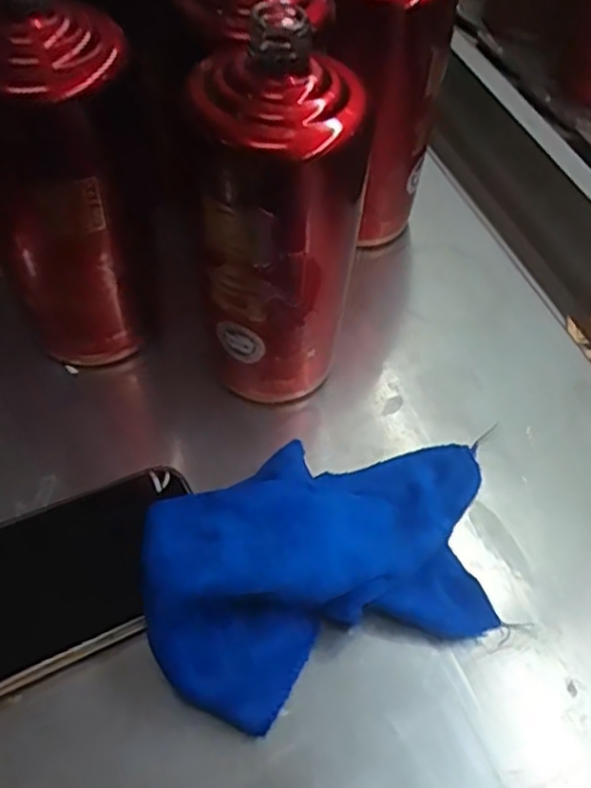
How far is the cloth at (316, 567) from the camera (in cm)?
34.4
